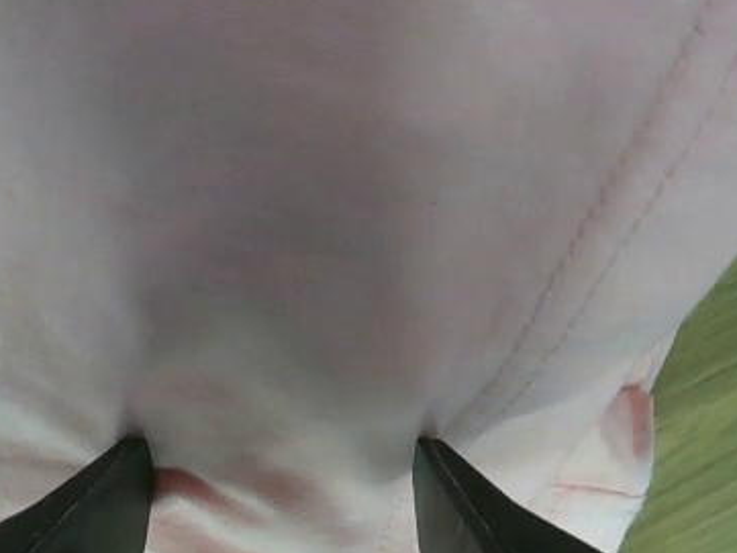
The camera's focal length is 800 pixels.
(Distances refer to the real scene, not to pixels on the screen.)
The point at column 125, row 223 and the point at column 270, row 486 are 0.062 meters apart.
The estimated depth of the point at column 176, row 92 from the camera is 0.106 meters.
Looking through the camera, the point at column 633, row 325 is about 0.141 meters away.
As the crow flies, the point at column 689, row 103 to the point at column 307, row 149 is 0.054 meters.
